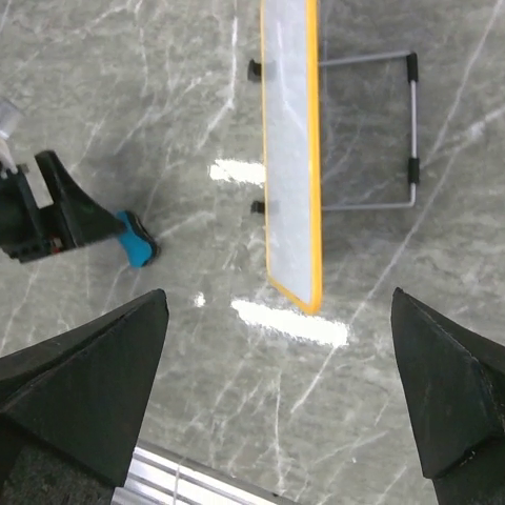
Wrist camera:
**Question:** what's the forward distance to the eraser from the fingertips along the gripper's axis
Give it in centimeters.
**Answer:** 24.8

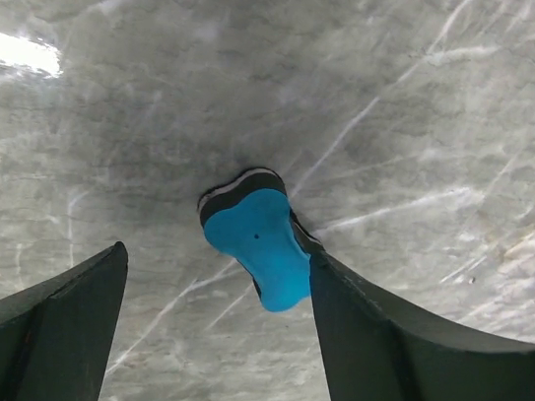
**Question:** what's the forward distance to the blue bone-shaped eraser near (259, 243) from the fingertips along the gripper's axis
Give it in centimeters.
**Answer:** 1.0

